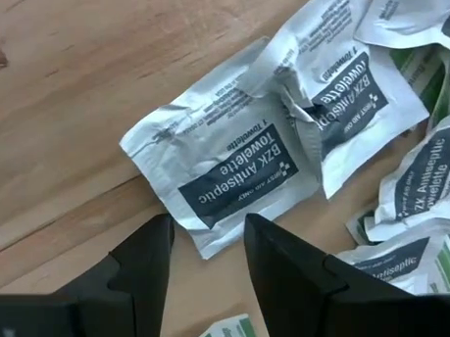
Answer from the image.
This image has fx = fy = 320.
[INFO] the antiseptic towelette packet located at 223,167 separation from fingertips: 2.6 centimeters
